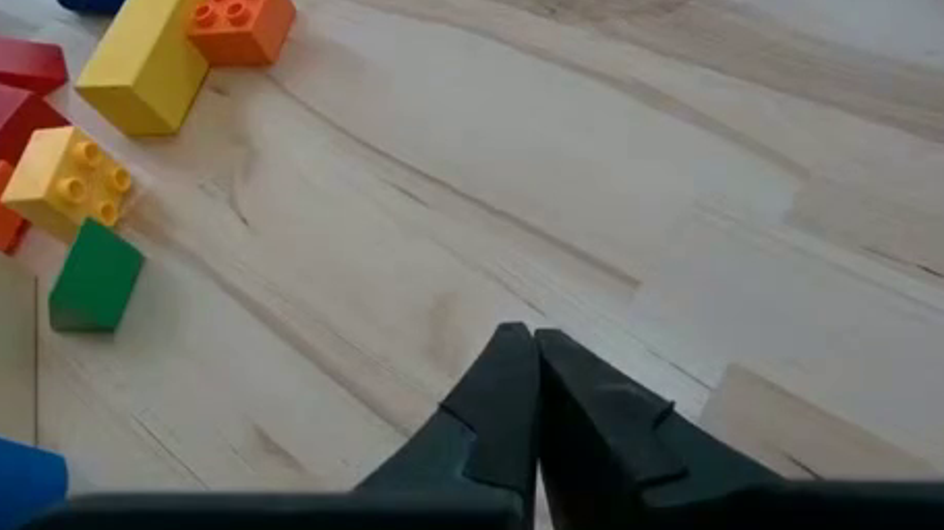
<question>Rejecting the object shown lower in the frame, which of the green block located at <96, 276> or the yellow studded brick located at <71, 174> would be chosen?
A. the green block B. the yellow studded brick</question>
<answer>B. the yellow studded brick</answer>
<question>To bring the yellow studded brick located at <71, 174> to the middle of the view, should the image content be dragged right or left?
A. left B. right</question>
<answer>B. right</answer>
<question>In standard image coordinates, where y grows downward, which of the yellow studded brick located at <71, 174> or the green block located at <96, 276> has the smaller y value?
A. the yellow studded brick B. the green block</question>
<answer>A. the yellow studded brick</answer>
